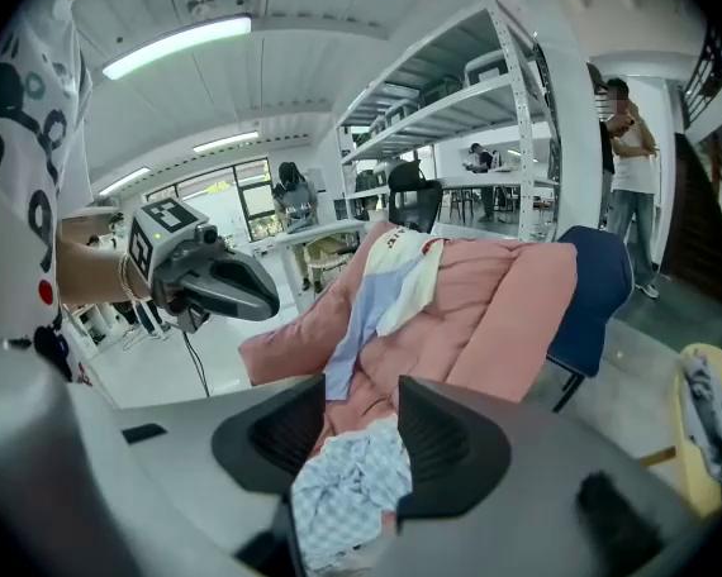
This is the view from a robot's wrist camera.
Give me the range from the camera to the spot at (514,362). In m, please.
Approximately 0.247 meters.

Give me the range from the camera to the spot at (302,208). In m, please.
Approximately 1.715 meters.

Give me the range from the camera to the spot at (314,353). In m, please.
Approximately 0.626 meters.

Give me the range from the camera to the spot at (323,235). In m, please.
Approximately 1.599 meters.

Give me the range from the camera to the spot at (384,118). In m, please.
Approximately 1.252 meters.

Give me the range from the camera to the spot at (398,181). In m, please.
Approximately 1.088 meters.

